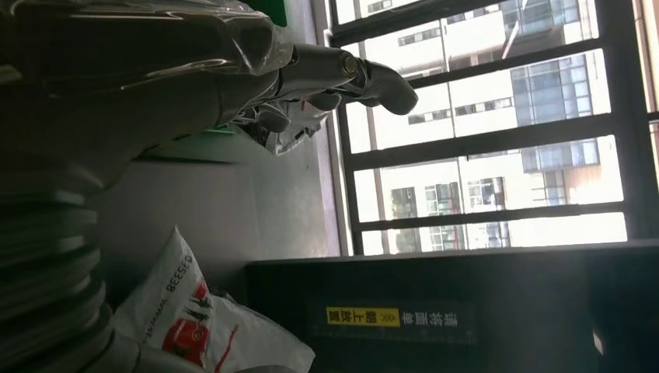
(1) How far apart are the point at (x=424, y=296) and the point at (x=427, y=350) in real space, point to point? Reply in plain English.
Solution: Straight line: 0.050 m.
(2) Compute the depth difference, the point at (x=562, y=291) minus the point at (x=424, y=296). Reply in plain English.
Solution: Roughly -0.043 m.
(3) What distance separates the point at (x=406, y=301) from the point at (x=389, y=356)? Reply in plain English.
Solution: ~0.058 m
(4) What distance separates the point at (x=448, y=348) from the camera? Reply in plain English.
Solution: Roughly 0.301 m.
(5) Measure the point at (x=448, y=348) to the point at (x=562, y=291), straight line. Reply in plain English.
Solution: They're about 0.107 m apart.
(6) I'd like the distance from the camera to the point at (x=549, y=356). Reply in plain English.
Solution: Close to 0.270 m.
